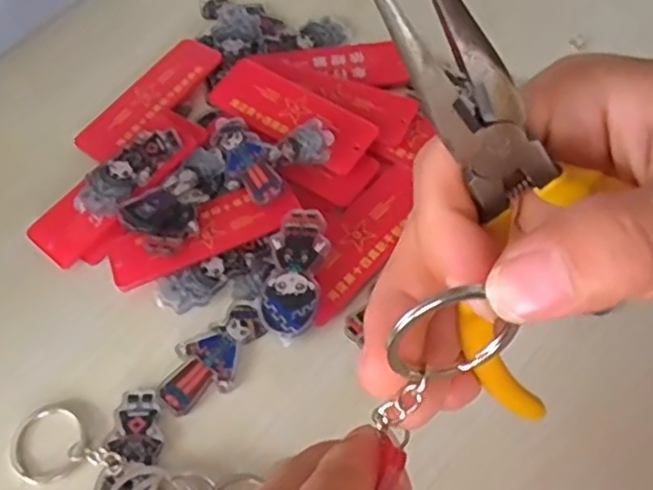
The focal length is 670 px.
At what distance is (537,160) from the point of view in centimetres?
13.9

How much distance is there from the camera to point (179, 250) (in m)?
0.283

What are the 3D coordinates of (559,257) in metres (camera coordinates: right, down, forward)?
(0.044, 0.002, 0.127)

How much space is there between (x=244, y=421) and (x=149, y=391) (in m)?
0.039

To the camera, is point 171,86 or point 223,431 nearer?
point 223,431

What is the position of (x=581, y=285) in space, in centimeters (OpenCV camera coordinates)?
(4.8, 0.8, 12.6)

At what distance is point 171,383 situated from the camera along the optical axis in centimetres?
26.1

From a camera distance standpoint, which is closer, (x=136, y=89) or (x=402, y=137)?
(x=402, y=137)

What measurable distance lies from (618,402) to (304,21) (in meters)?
0.253

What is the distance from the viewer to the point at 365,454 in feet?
0.505

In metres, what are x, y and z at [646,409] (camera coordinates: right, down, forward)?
(0.120, 0.061, 0.250)

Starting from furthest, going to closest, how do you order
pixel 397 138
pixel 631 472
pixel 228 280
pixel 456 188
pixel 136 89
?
pixel 136 89 → pixel 397 138 → pixel 228 280 → pixel 631 472 → pixel 456 188

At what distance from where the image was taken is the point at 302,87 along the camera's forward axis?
1.066ft

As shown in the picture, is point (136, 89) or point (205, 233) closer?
point (205, 233)

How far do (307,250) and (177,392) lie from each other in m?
0.076

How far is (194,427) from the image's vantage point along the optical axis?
0.252 metres

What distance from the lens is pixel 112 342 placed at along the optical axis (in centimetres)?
27.3

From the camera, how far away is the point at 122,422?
25.4 centimetres

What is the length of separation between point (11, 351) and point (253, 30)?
8.00 inches

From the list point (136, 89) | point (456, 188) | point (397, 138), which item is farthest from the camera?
point (136, 89)

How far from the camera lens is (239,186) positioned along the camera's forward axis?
0.301m

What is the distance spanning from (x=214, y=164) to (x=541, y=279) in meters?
0.207

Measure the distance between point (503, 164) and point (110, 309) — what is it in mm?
196
